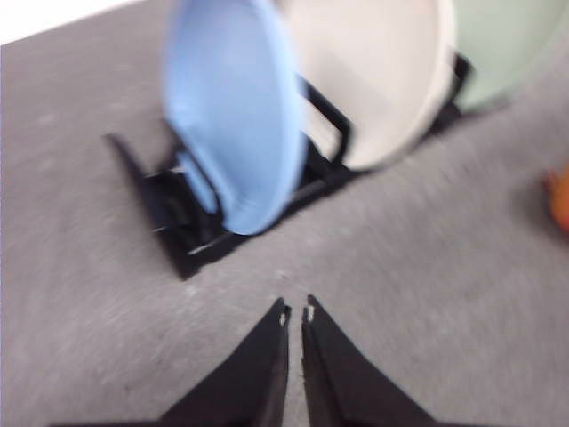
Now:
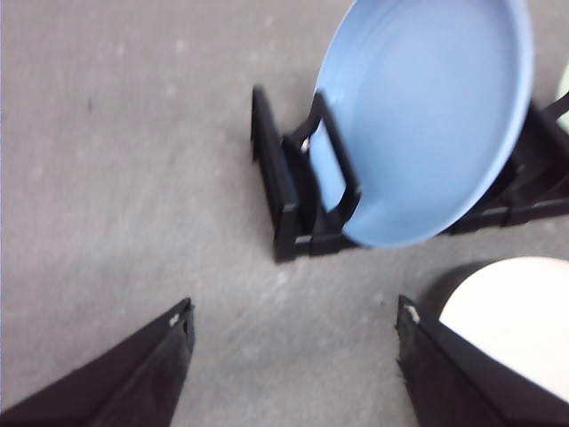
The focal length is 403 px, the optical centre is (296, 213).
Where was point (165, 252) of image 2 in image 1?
[80, 309]
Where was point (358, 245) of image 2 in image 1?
[250, 236]
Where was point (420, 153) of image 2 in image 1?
[258, 142]
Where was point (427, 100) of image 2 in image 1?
[245, 97]
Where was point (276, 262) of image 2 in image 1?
[183, 279]
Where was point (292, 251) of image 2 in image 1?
[193, 264]
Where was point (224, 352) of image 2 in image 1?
[156, 374]
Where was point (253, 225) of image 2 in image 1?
[155, 255]
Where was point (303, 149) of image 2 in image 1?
[175, 173]
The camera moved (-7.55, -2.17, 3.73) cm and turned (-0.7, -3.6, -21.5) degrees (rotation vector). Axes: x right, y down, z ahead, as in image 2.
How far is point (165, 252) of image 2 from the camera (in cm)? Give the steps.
Match in image 1: (80, 309)
Lens distortion: small
Corrected for the turn = (80, 309) rotated by (0.7, 3.6, 21.5) degrees = (93, 223)
Shift in x = 93 - 165 = -72 px
Pixels from centre = 93 - 296 = -203 px
Depth = (focal length × move right - pixels from centre × move ahead) / shift = (403 × (-7.55) - (-203) × 3.73) / (-72) = (-3042.65 - (-757.19)) / (-72) = -2285.46 / (-72) = 31.7 cm
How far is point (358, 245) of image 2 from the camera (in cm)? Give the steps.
Match in image 1: (250, 236)
Lens distortion: small
Corrected for the turn = (250, 236) rotated by (0.7, 3.6, 21.5) degrees = (271, 217)
Shift in x = 271 - 358 = -87 px
Pixels from centre = 271 - 296 = -25 px
Depth = (focal length × move right - pixels from centre × move ahead) / shift = (403 × (-7.55) - (-25) × 3.73) / (-87) = (-3042.65 - (-93.25)) / (-87) = -2949.4 / (-87) = 33.9 cm
